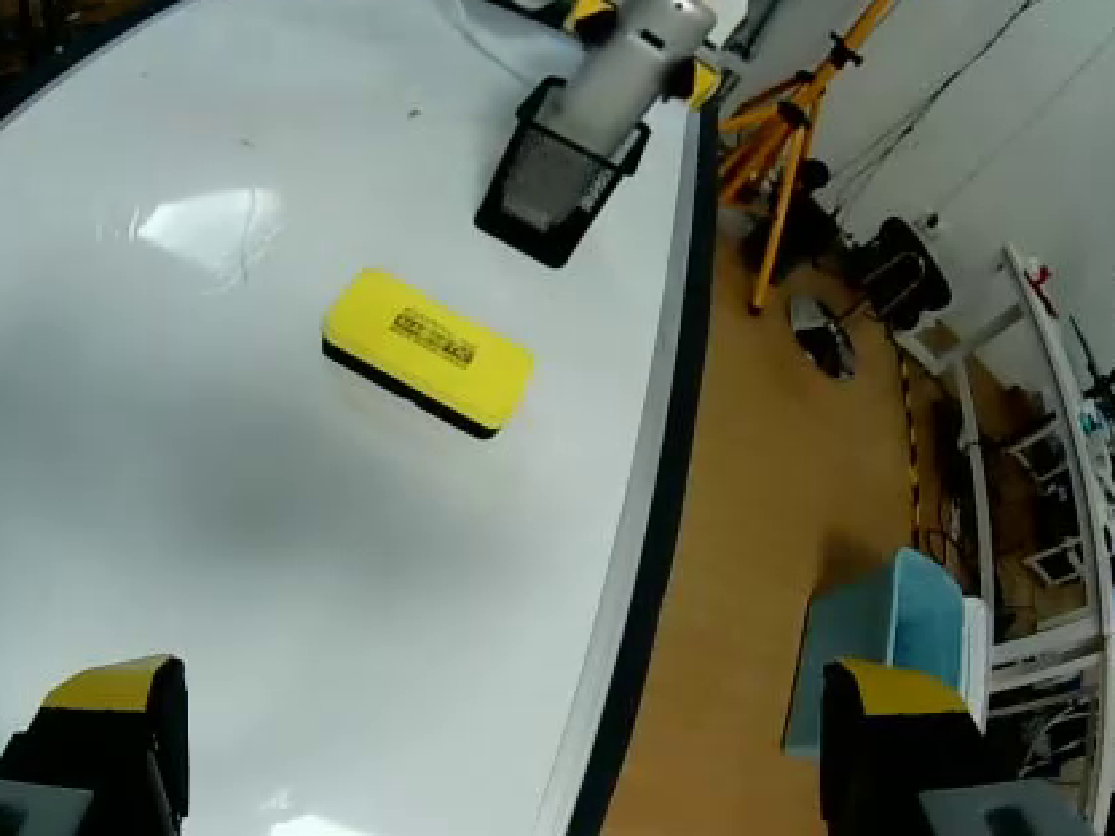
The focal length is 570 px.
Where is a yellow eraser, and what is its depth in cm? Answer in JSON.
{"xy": [392, 333], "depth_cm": 29.1}
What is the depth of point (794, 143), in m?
1.487
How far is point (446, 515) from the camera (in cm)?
28.2
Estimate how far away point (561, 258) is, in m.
0.376
